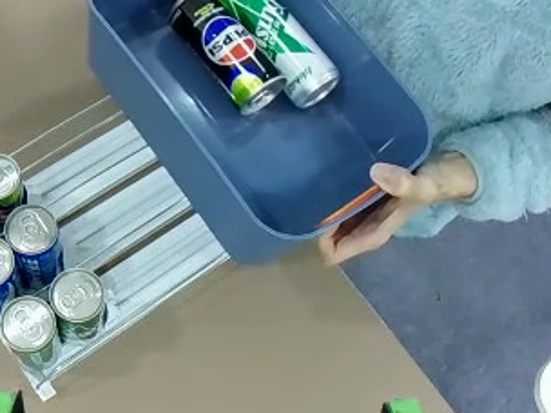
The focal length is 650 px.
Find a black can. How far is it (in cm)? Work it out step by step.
Pixel: (211, 31)
Endpoints: (207, 64), (248, 31)
Size in pixels = sqrt((248 - 207)^2 + (64 - 31)^2) = 53 px
True size: about 4.7 cm
Depth = focal length * true size / size in pixels = 650 * 4.7 / 53 = 57.6 cm
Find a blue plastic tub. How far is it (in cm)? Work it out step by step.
Pixel: (274, 176)
Endpoints: (153, 146), (336, 12)
Size in pixels = sqrt((336 - 153)^2 + (146 - 12)^2) = 227 px
True size: about 20.7 cm
Depth = focal length * true size / size in pixels = 650 * 20.7 / 227 = 59.3 cm
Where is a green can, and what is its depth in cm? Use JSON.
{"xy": [290, 49], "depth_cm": 56.5}
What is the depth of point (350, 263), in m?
1.81
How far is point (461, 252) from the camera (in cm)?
187.7
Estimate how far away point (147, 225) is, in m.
0.77
